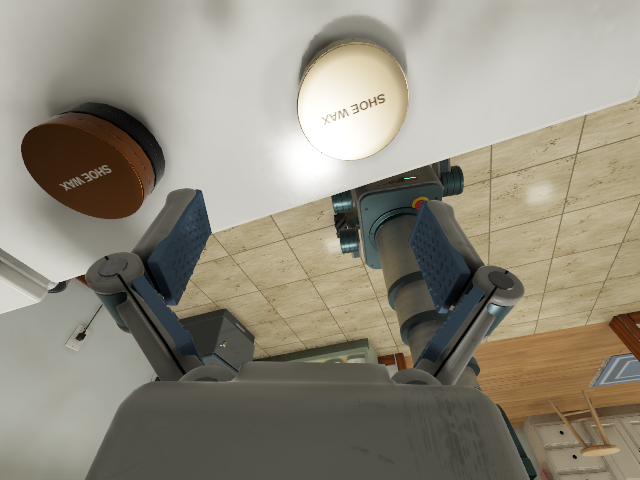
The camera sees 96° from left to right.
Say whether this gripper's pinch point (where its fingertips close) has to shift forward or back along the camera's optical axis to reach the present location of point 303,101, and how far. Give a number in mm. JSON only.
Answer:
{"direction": "forward", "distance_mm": 57}

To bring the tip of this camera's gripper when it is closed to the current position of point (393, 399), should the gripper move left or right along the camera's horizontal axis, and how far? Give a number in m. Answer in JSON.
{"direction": "right", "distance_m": 0.017}

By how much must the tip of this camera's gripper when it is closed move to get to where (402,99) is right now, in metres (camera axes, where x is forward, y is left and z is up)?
(0.057, -0.058, 0.082)

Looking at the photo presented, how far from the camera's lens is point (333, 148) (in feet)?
0.706

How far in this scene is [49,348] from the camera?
1328mm

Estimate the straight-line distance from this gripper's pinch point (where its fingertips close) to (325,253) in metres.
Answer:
1.383

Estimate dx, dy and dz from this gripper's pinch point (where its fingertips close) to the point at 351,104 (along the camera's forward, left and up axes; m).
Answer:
(0.058, -0.025, 0.079)

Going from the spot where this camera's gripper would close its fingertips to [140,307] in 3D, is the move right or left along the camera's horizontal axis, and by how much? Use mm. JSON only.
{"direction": "left", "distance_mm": 46}

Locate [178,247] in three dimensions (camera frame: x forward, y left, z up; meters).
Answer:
(0.106, 0.052, -0.003)

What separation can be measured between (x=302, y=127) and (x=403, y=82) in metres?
0.072

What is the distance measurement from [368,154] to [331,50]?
0.073 meters

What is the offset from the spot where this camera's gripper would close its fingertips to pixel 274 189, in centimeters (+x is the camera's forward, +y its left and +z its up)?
(12.8, 3.8, 3.5)

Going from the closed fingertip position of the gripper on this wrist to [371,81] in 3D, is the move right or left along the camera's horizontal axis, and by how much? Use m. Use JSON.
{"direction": "right", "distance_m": 0.036}

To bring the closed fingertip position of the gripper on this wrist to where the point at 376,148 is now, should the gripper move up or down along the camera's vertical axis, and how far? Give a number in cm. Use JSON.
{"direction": "up", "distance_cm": 5.7}

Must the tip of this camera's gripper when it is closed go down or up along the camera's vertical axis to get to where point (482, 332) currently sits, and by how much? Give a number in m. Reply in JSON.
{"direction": "down", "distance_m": 0.040}

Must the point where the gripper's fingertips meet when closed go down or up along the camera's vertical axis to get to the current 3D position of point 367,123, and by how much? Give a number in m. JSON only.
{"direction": "up", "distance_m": 0.070}

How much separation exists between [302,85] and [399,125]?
7.2 cm

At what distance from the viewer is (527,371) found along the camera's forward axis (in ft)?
8.183

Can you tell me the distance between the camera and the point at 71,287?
1484 mm

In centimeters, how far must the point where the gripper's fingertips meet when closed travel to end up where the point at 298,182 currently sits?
13.1
